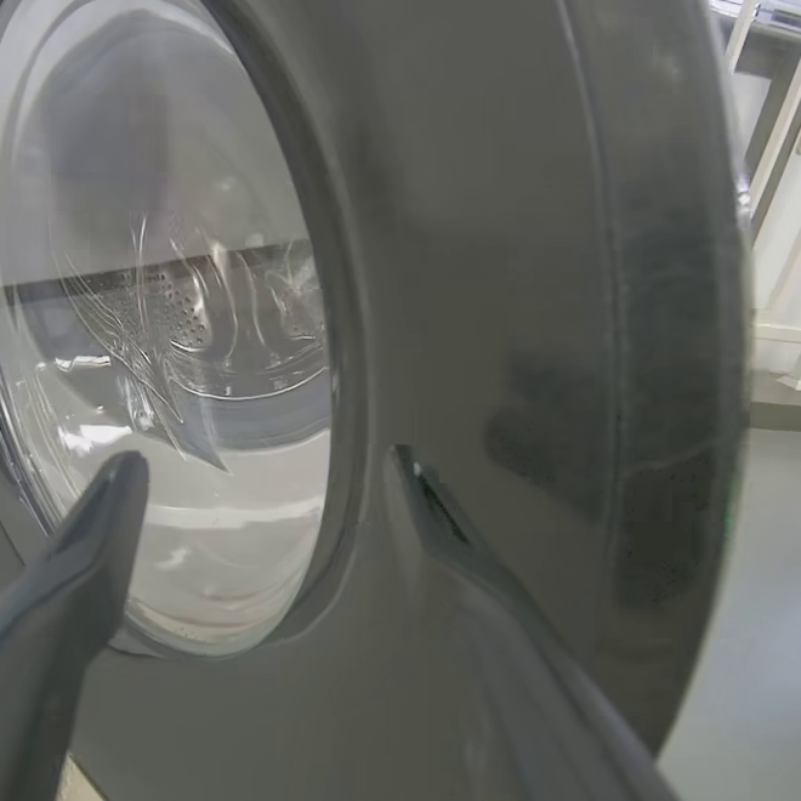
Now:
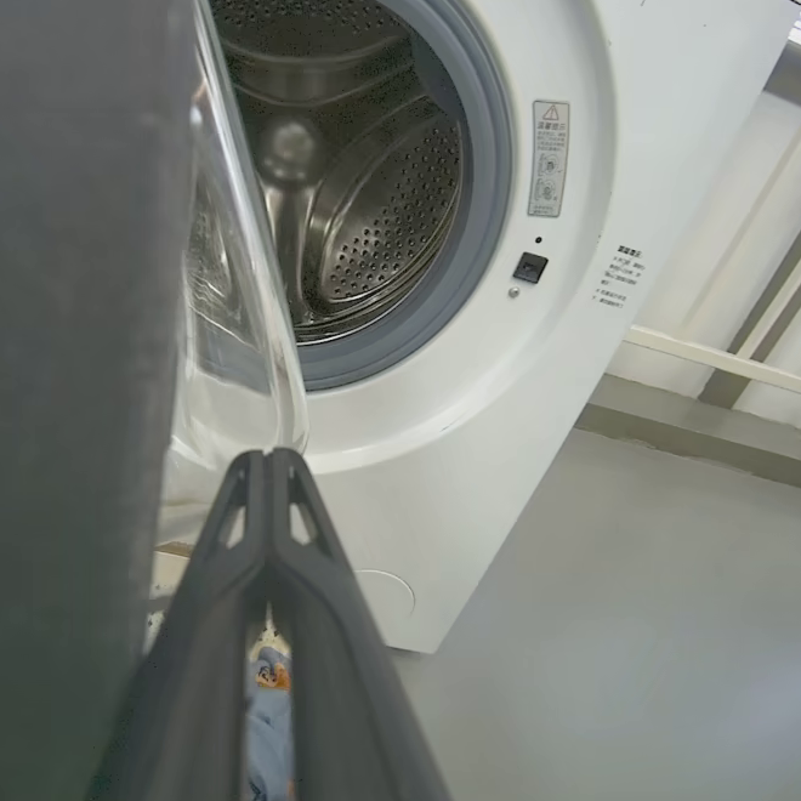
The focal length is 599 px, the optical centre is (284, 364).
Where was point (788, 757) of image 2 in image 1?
out of view
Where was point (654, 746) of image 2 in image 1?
[698, 728]
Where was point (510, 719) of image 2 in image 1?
hidden
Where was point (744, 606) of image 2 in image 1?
[756, 562]
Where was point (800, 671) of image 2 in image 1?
out of view
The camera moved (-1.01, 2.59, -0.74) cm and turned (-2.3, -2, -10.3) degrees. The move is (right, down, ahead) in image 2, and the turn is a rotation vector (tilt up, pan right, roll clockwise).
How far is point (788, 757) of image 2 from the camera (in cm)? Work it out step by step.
Match in image 1: out of view, so can't triangulate
Depth ≈ 66.9 cm
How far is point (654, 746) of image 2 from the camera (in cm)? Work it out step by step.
Match in image 1: (698, 728)
Lens distortion: too large to triangulate
Depth ≈ 64.0 cm
